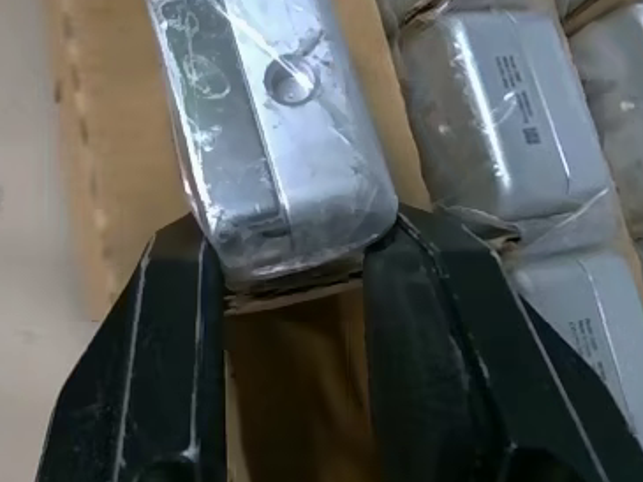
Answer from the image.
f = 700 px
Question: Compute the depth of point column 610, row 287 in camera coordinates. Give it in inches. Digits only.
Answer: 4.7

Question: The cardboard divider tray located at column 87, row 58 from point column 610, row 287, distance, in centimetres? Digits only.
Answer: 9.1

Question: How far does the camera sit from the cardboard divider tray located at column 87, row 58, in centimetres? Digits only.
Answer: 10.3

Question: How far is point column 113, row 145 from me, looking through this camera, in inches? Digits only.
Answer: 4.0

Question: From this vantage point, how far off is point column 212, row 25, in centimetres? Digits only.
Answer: 8.8

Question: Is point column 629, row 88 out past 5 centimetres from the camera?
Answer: Yes

